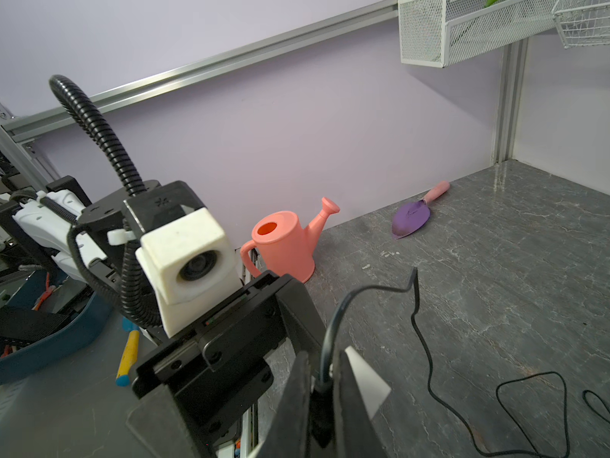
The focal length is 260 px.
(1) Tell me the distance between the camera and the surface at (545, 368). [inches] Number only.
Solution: 11.6
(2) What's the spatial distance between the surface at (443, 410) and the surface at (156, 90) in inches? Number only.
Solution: 25.0
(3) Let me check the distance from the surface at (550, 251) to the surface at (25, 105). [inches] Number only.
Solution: 36.7
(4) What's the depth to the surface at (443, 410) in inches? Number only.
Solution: 11.7
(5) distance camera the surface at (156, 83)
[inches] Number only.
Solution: 18.6
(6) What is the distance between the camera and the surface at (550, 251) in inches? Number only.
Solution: 15.9
